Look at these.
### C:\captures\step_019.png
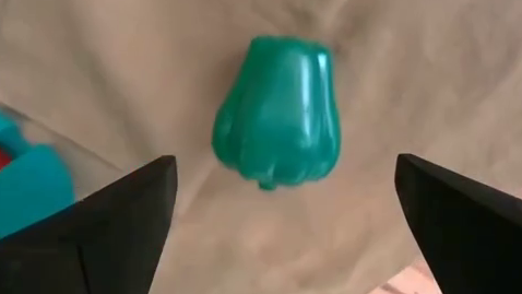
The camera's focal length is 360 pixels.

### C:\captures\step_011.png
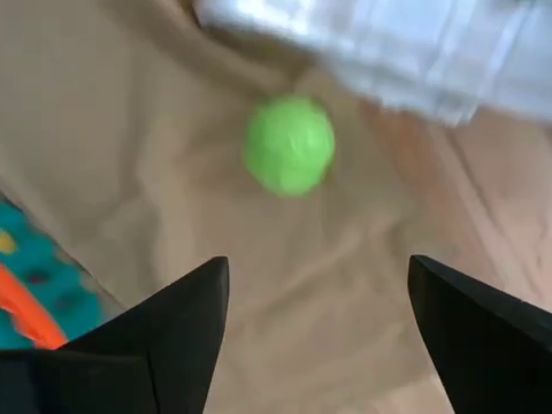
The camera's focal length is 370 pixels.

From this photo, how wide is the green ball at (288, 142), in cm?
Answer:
A grasp on the green ball at (288, 142) requires a jaw opening of about 4.8cm.
